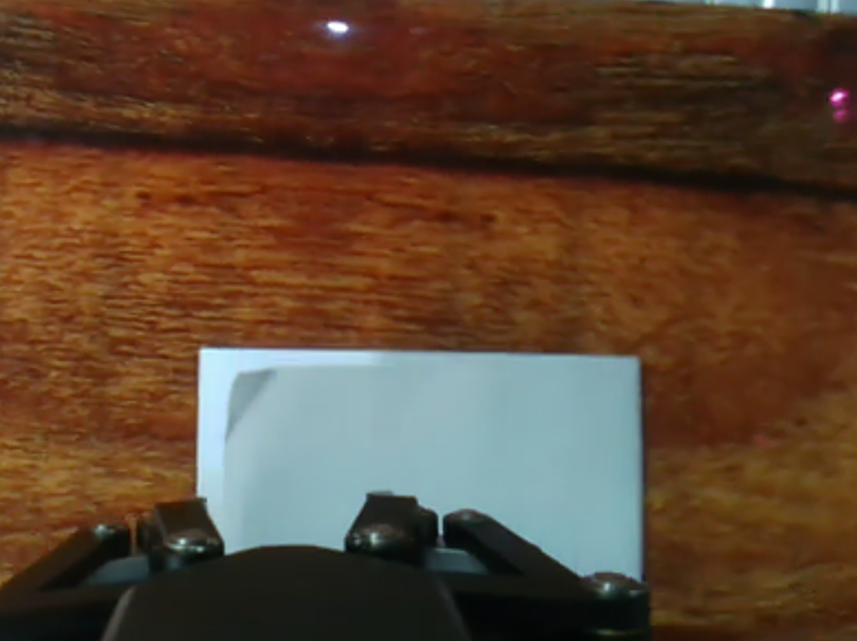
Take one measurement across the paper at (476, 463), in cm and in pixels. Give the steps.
Actual size ≈ 15.1 cm
Endpoints: (199, 458), (642, 467)
Size in the image = sqrt((642 - 199)^2 + (467 - 458)^2) = 443 px
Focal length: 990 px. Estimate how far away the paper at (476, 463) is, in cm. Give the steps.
Distance = focal length * actual size / size in the image = 990 * 15.1 / 443 = 33.7 cm
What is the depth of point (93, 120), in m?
0.343
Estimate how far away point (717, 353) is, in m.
0.340
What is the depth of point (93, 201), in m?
0.343
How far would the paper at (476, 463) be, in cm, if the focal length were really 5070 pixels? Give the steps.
Distance = focal length * actual size / size in the image = 5070 * 15.1 / 443 = 172.8 cm
